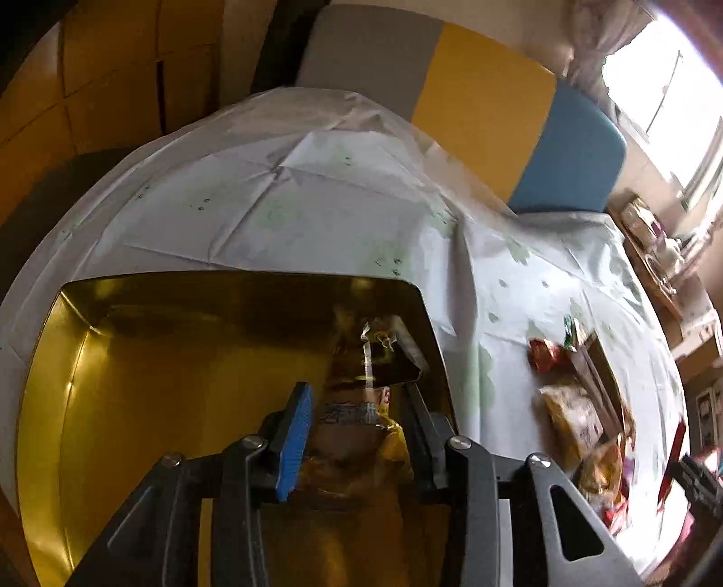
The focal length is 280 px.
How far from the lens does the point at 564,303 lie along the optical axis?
29.9 centimetres

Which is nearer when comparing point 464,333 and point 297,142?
point 464,333

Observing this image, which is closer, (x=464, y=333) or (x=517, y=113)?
(x=464, y=333)

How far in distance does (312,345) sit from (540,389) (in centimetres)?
21.2

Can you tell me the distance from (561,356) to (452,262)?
0.500 ft

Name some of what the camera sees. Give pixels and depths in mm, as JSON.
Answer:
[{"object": "brown sesame snack packet", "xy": [362, 384], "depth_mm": 147}, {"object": "gold-lined box", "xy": [158, 384], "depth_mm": 153}]

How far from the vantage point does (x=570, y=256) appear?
0.620m

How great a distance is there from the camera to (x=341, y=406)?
13.7cm

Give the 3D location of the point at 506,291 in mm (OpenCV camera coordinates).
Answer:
(164, -26, 271)

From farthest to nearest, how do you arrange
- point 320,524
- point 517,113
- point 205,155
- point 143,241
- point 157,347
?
1. point 517,113
2. point 205,155
3. point 143,241
4. point 157,347
5. point 320,524

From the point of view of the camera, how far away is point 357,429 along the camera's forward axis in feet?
0.417

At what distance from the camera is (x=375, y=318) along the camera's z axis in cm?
17.8

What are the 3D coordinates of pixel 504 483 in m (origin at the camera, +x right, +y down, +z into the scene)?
(0.042, 0.047, 0.060)

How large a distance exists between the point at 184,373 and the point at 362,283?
135mm

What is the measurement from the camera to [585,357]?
0.668ft

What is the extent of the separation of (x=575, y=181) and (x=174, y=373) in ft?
3.524

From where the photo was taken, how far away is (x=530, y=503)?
49 mm

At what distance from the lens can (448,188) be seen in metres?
0.634
